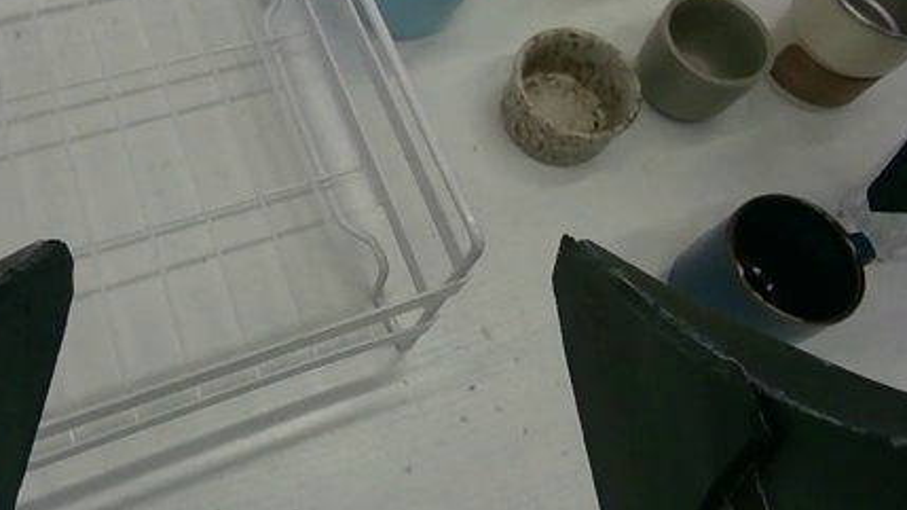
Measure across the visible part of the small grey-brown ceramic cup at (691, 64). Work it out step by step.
Actual size ≈ 7.8 cm
Edges: (652, 104), (748, 8)
Size in the image = √((748 − 652)² + (104 − 8)²) = 136 px
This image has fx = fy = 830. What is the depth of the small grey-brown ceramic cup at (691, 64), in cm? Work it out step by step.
Distance from the camera = focal length × actual size ÷ size in the image = 830 × 7.8 ÷ 136 = 47.6 cm
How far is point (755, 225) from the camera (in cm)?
39.2
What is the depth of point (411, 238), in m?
0.436
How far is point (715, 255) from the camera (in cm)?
37.6
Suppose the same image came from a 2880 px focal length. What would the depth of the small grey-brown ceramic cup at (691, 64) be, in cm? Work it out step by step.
Distance from the camera = focal length × actual size ÷ size in the image = 2880 × 7.8 ÷ 136 = 165.2 cm
